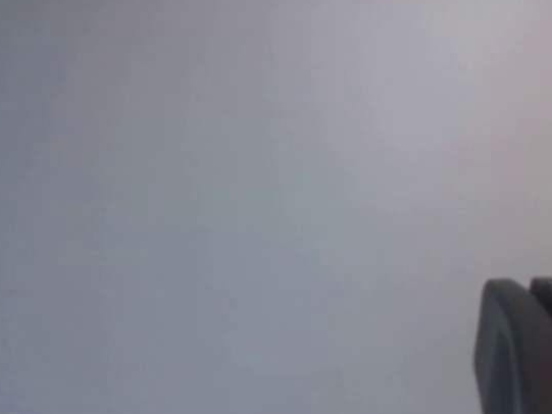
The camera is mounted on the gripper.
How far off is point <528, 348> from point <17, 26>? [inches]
My estimate is 23.1in.
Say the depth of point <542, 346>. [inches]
3.3in or so.
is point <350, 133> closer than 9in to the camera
nope
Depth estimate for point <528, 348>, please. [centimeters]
Estimated at 8.4cm.
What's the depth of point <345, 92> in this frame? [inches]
Its depth is about 20.2in.
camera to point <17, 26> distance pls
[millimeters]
Maybe 574mm.
